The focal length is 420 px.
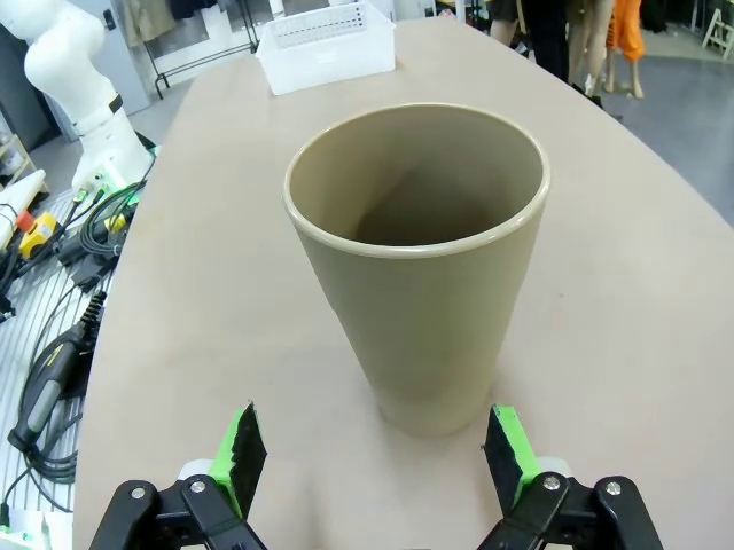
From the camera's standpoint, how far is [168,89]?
3.424 metres

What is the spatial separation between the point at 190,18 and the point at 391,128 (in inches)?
158.71

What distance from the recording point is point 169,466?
0.230 metres

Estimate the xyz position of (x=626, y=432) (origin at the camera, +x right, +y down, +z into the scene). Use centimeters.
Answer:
(15.0, 8.6, 20.3)

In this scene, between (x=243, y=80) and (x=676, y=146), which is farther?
(x=676, y=146)

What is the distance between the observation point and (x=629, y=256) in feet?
0.939

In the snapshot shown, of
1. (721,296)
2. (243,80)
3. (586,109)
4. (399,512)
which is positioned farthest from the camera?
(243,80)

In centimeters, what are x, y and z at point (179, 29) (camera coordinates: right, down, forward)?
(-176.2, -235.6, 300.5)

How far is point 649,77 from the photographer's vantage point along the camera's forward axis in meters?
2.391

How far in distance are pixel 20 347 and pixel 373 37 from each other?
75.7 cm

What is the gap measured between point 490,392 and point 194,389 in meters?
0.198

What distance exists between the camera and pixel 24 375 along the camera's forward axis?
0.478m

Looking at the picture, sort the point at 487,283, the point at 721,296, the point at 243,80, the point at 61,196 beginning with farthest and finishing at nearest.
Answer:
the point at 61,196
the point at 243,80
the point at 721,296
the point at 487,283

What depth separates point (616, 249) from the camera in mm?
294

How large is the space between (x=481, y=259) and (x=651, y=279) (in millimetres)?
249

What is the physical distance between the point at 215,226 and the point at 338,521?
0.969 feet

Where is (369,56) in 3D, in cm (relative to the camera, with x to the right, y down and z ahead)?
(-0.4, -34.2, 55.4)

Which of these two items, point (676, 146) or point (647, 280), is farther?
point (676, 146)

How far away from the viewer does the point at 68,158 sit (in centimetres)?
290.8

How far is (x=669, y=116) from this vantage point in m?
2.005

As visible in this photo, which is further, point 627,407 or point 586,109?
point 586,109

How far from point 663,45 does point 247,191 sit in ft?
14.819

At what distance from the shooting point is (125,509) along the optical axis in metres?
0.076
